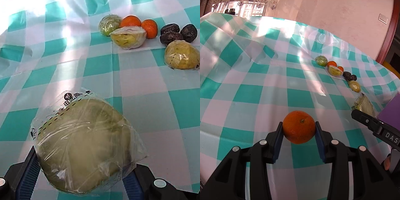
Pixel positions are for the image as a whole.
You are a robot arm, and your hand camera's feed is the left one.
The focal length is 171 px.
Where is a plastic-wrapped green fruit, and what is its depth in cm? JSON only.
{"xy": [84, 144], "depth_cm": 9.5}
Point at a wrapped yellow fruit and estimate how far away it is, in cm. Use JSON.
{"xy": [183, 58], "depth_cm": 19.1}
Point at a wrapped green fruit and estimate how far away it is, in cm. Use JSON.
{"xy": [109, 25], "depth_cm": 32.2}
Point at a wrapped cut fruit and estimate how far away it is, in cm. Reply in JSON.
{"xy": [128, 37], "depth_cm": 24.7}
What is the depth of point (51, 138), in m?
0.11
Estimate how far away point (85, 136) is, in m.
0.10
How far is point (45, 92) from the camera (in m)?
0.26
